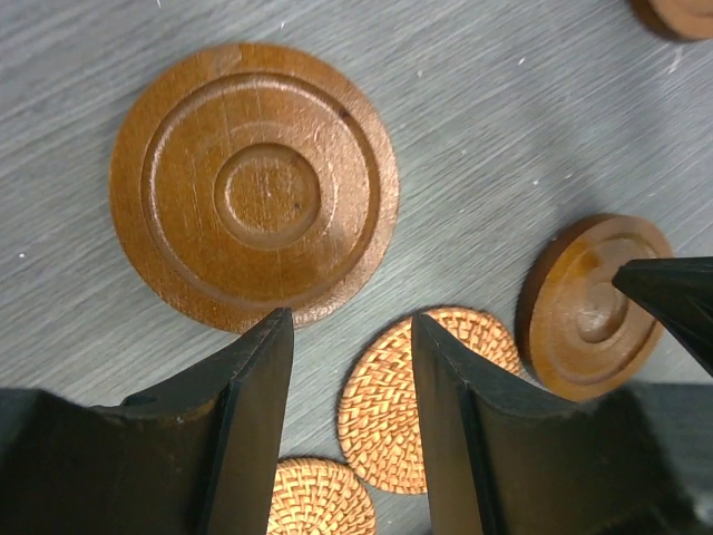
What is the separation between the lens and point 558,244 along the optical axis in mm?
228

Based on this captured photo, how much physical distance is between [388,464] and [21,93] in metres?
0.219

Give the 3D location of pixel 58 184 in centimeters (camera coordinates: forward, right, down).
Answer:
(15.0, -10.4, -2.9)

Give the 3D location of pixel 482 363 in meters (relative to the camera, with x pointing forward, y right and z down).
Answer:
(0.096, 0.028, 0.021)

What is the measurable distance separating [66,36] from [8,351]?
0.112 metres

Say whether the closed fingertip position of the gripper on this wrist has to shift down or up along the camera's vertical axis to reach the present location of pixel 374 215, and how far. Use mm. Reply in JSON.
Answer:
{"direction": "up", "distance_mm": 39}

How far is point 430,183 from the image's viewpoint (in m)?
0.200

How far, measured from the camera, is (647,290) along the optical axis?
0.212 meters

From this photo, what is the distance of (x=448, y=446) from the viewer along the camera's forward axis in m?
0.089

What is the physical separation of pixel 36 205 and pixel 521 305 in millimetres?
220

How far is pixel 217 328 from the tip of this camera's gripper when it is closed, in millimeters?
58

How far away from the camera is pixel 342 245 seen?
183mm

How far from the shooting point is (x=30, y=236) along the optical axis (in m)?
0.151

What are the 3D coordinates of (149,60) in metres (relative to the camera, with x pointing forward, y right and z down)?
(0.150, -0.072, -0.073)

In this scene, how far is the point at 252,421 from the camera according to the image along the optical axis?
0.091 metres

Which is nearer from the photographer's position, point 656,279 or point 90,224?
point 90,224

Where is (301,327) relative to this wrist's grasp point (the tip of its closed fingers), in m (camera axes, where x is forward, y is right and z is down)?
(0.034, -0.021, 0.007)

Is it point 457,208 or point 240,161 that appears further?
point 457,208

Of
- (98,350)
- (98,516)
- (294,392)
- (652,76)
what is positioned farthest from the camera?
(652,76)

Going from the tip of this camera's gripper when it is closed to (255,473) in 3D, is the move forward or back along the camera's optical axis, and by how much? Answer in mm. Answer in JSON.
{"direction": "back", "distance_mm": 54}

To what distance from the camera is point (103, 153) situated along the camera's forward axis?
152 millimetres

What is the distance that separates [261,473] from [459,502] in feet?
0.152

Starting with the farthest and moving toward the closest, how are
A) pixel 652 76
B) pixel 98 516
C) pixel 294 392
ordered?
pixel 652 76 > pixel 294 392 > pixel 98 516

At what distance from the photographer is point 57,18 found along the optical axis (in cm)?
13.9

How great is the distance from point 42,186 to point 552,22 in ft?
0.734

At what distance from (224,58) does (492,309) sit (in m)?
0.171

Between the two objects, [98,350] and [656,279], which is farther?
[656,279]
